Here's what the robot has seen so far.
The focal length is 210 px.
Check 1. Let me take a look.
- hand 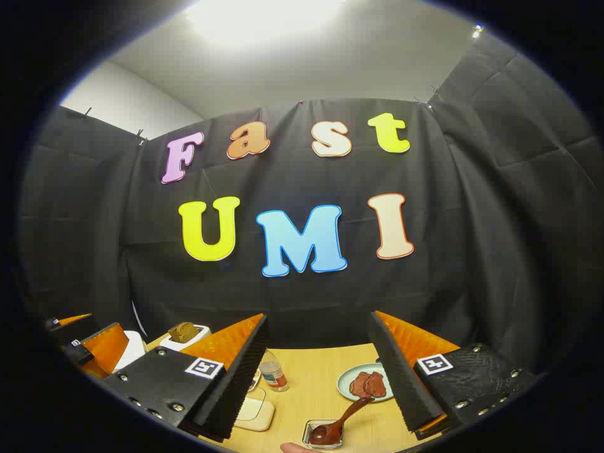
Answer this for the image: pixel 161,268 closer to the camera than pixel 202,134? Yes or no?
Yes.
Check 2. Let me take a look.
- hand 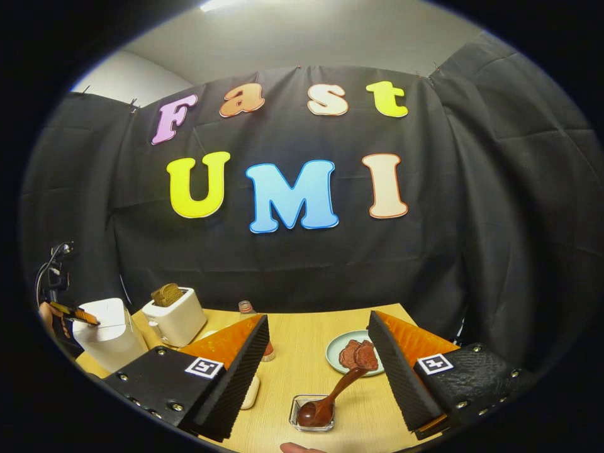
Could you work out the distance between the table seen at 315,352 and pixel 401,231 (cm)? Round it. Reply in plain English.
In the real scene, the table seen at 315,352 and pixel 401,231 are separated by 60 centimeters, point to point.
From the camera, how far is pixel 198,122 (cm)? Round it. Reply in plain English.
Pixel 198,122 appears at a camera distance of 80 centimeters.
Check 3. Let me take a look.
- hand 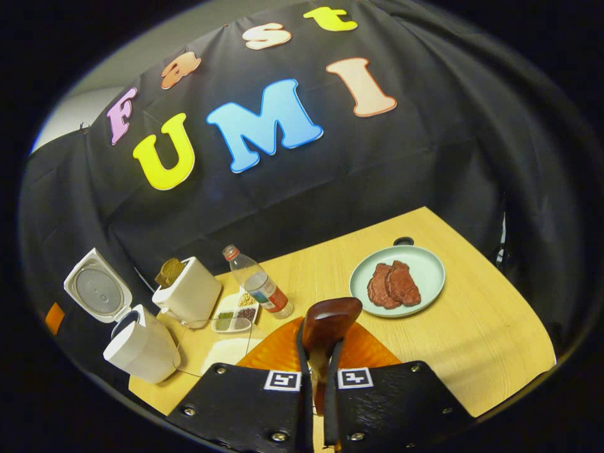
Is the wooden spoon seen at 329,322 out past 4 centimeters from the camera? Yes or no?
Yes.
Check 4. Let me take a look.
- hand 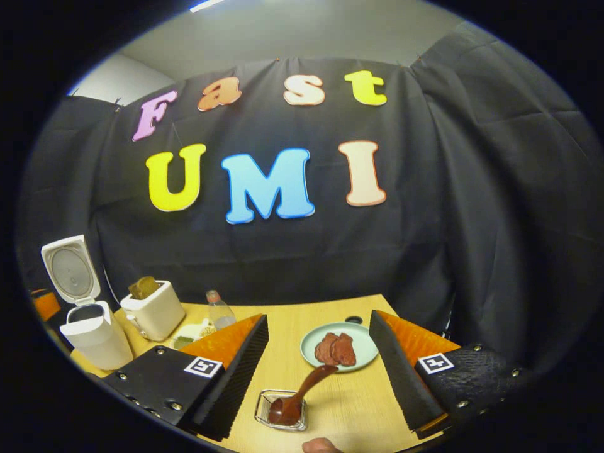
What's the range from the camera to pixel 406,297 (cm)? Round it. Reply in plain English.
The distance between the lens and pixel 406,297 is 74 centimeters.
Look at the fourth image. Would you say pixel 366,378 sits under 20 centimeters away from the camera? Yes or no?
No.
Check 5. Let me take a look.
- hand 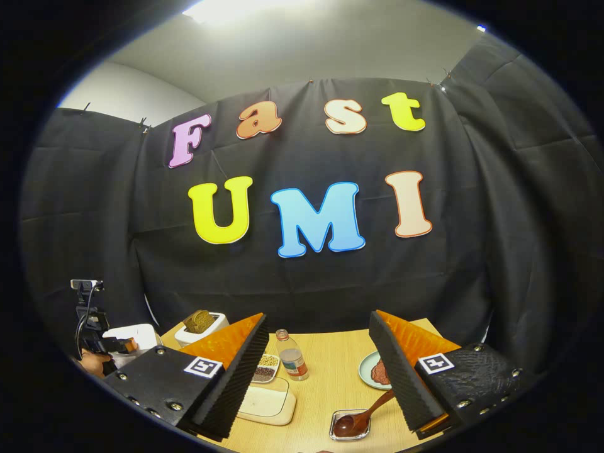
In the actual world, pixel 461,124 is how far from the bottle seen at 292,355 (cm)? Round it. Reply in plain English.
The estimated distance from the bottle seen at 292,355 to pixel 461,124 is 130 centimeters.
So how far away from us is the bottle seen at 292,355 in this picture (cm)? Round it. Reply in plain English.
The bottle seen at 292,355 has a depth from the camera of 41 centimeters.
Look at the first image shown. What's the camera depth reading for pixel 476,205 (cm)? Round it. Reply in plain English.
The image puts pixel 476,205 at a depth of 65 centimeters.
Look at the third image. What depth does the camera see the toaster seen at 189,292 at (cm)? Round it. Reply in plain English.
The z-distance from the camera to the toaster seen at 189,292 is 51 centimeters.
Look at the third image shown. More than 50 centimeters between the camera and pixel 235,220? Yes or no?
Yes.
